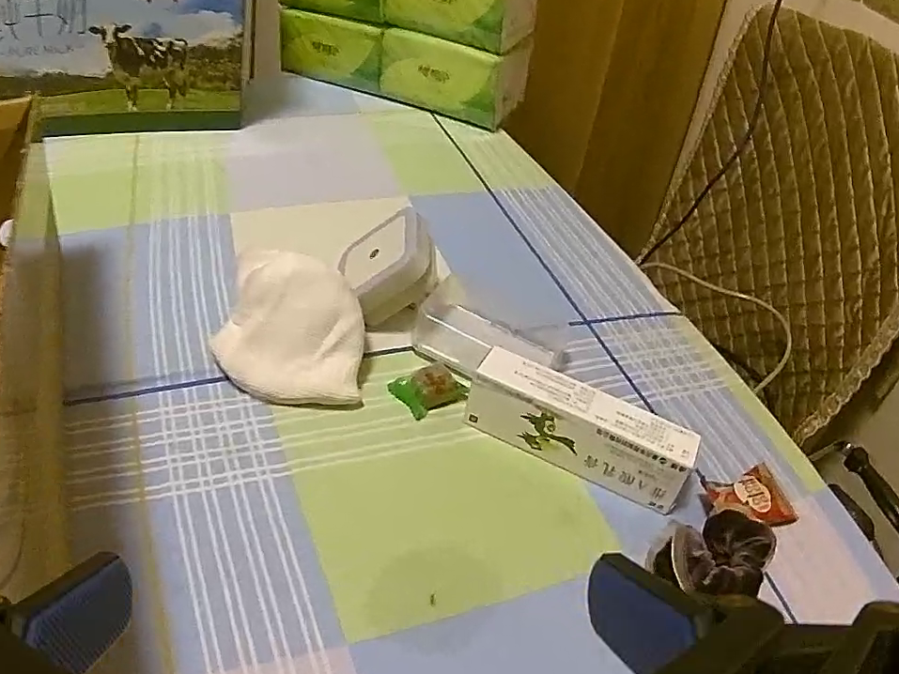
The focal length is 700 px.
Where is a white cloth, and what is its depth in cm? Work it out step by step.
Location: (288, 341)
Opposite edges: (282, 403), (293, 253)
Apparent size = sqrt((293 - 282)**2 + (403 - 253)**2) = 150 px
True size ~ 8.5 cm
Distance from the camera = focal length * true size / apparent size = 700 * 8.5 / 150 = 39.7 cm
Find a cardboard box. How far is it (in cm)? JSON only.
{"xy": [116, 14], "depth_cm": 52.2}
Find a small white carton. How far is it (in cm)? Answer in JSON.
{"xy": [545, 413], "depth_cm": 35.5}
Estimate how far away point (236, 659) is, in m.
0.277
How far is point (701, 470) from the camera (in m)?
0.374
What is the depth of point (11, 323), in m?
0.241
